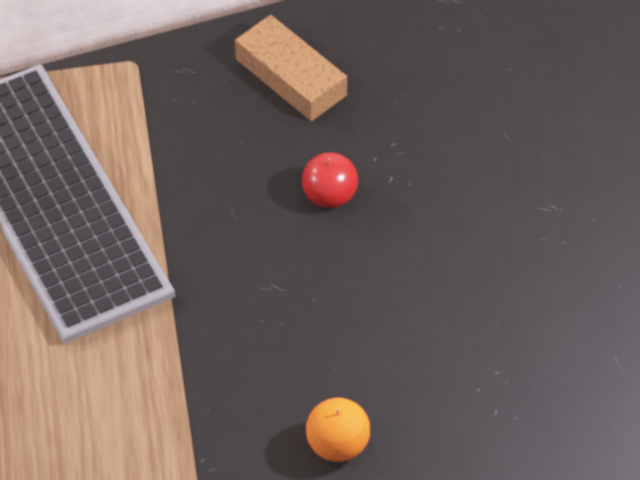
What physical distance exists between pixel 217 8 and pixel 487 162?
57.5cm

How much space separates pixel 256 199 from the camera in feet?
8.788

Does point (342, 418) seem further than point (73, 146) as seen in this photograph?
No

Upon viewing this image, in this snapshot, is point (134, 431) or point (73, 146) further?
point (73, 146)

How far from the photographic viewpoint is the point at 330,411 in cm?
244.7

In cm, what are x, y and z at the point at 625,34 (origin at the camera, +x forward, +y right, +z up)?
(281.0, 35.2, 23.7)

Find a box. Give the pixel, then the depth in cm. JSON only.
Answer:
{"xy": [291, 67], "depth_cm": 274.3}

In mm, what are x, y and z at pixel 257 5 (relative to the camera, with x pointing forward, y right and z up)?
(3154, -81, 304)

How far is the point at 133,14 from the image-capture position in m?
3.089

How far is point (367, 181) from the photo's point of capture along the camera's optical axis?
8.828 feet

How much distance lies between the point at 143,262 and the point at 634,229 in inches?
21.00

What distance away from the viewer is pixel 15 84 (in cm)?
275.7

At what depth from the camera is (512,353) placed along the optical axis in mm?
2554

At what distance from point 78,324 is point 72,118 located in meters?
0.280

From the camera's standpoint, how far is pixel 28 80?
2.760 metres

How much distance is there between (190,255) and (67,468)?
0.955 ft

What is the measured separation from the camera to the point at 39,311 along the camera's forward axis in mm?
2593
